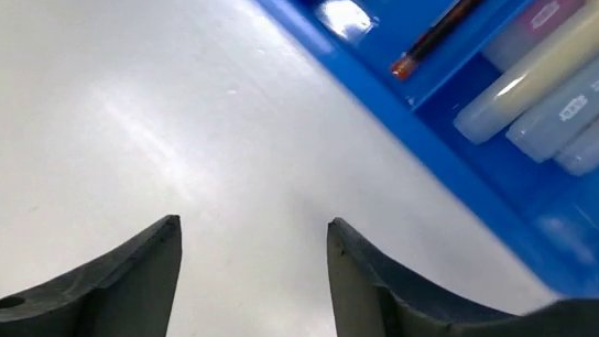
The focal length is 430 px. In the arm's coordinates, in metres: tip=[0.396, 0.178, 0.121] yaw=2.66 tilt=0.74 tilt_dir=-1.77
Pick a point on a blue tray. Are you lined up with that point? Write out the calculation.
Blue tray: pixel (552, 216)
Spot straight below the gripper: (304, 176)
Offset right in the image ≈ 0.127 m
Offset up in the image ≈ -0.014 m
Image right, in the arm's axes = (cos(yaw), sin(yaw)) = (cos(2.66), sin(2.66)) = (-0.886, 0.463)
Image up, in the arm's axes = (-sin(yaw), cos(yaw)) = (-0.463, -0.886)
Move = offset right * image right + offset up * image up = 0.127 * (-0.886, 0.463) + (-0.014) * (-0.463, -0.886) = (-0.106, 0.071) m
New position = tip + move = (0.396, 0.178) + (-0.106, 0.071) = (0.290, 0.249) m
Distance to move = sqrt((-0.106)^2 + 0.071^2) = 0.128 m
Lined up (within 0.02 m)? 0.128 >= 0.02, so no
